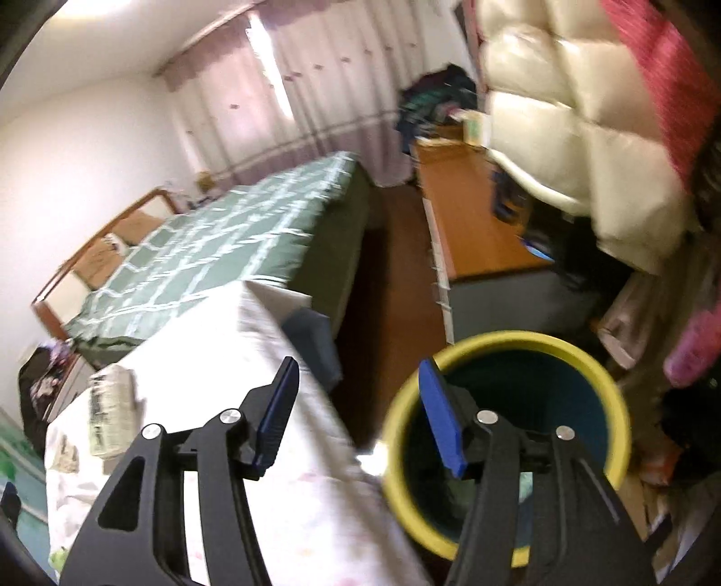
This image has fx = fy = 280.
Let me know the depth of the yellow-rimmed blue bin located at (586, 356). In metres, please. -> Approximately 0.206 m.
Depth of the spot at pixel (295, 163) minus depth of the spot at pixel (335, 328)? In metres, please. -> Approximately 1.661 m.
Out of the spot at pixel (177, 479) and the wooden desk located at (473, 226), which is closer in? -> The spot at pixel (177, 479).
I want to know how far the spot at pixel (143, 287) is from the camera. In metres, please. -> Approximately 1.233 m.
What's nearer the camera in this picture, the spot at pixel (402, 196) or the spot at pixel (404, 373)? -> The spot at pixel (404, 373).
Please tell me the depth of the spot at pixel (478, 144) as seen from the camera. In metres, please. -> Approximately 1.247 m.
Report the point-to-point distance between the wooden desk located at (473, 226) and the spot at pixel (478, 144). In metres, please. -> Approximately 0.918 m.
